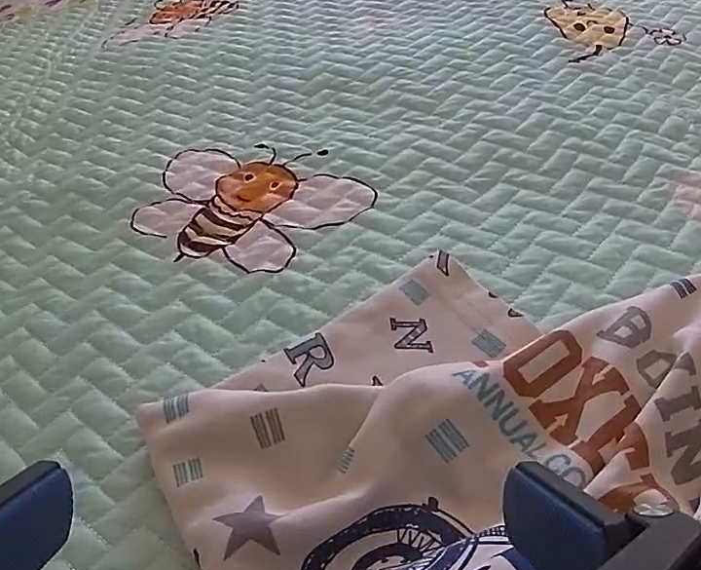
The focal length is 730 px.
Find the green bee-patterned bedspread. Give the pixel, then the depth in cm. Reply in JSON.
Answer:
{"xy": [379, 92], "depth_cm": 49.3}

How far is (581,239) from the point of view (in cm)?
34.1

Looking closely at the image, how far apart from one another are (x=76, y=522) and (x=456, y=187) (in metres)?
0.258

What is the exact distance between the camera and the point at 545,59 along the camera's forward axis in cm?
50.3

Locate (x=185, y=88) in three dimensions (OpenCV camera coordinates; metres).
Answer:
(-0.127, -0.155, 0.547)

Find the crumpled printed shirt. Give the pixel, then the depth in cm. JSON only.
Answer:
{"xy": [486, 452], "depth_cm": 23.4}

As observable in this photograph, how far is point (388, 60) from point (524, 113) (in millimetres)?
130

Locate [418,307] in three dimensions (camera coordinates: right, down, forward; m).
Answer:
(0.029, 0.009, 0.308)

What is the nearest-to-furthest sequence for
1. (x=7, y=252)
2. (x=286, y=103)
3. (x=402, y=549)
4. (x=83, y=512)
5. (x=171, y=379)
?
(x=402, y=549) < (x=83, y=512) < (x=171, y=379) < (x=7, y=252) < (x=286, y=103)

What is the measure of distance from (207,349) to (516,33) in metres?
0.375

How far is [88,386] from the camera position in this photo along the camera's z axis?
12.05 inches

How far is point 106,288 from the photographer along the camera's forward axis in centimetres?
35.9

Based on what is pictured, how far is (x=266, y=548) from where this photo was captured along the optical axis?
220 millimetres

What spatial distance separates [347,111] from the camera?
481 mm

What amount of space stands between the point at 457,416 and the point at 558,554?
0.412 ft

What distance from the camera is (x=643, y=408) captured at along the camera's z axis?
0.228 meters

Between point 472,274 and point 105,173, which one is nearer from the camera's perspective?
point 472,274

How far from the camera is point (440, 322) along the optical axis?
0.301 m

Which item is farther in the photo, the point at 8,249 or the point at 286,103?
the point at 286,103
